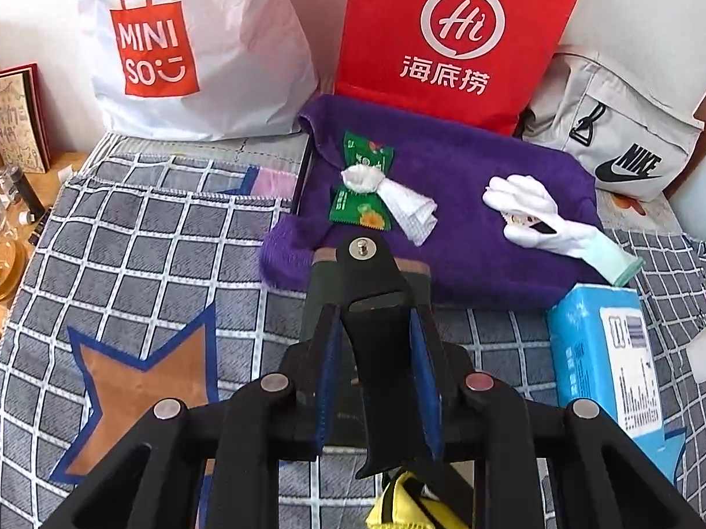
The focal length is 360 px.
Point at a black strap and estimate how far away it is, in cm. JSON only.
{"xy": [369, 286], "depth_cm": 12.6}
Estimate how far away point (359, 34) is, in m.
0.321
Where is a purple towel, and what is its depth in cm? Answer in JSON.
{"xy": [467, 182], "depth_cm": 38.3}
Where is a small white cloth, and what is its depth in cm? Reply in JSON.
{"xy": [398, 200], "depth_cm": 31.2}
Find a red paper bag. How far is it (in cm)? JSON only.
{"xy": [456, 15], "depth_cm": 29.6}
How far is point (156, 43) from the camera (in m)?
0.217
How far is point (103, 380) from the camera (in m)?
0.183
